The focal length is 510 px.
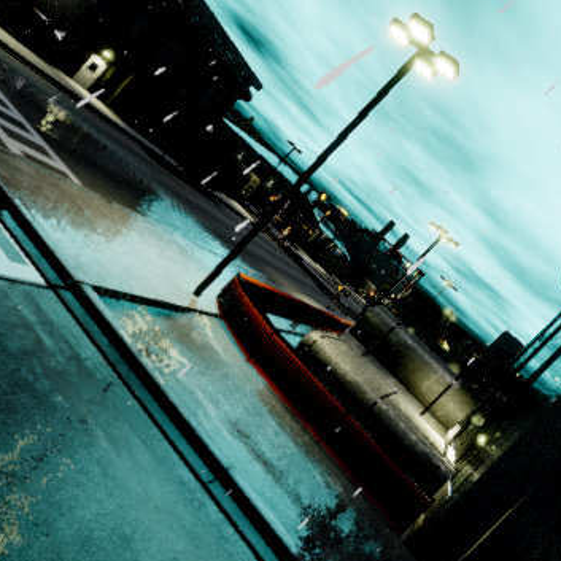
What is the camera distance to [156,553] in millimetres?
6157

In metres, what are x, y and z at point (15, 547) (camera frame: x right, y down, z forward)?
(-2.46, 2.50, 4.93)

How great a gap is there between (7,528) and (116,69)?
38.5 meters

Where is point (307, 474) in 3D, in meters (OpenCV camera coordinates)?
(0.64, 4.36, 11.42)

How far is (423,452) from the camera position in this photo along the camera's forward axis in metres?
13.6

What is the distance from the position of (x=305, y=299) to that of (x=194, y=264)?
1835 centimetres

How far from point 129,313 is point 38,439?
19.0 ft

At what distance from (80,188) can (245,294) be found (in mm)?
5780

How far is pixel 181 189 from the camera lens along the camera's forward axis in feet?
117

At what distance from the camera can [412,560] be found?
38.2 feet

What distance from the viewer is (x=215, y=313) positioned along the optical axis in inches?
611

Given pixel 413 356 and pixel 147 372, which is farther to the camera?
pixel 413 356

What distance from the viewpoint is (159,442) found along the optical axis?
26.7 feet

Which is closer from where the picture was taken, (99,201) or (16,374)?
(16,374)

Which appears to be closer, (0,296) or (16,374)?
(16,374)

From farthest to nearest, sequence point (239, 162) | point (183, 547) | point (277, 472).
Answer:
point (239, 162)
point (277, 472)
point (183, 547)

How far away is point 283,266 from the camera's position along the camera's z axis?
154 ft

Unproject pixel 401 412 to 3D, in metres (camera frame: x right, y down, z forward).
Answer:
(3.69, 4.00, 15.19)

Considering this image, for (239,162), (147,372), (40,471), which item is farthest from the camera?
(239,162)

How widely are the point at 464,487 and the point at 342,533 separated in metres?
3.55

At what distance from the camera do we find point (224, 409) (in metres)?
11.5

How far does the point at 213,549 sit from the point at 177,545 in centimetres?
69

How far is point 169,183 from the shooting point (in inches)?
1314
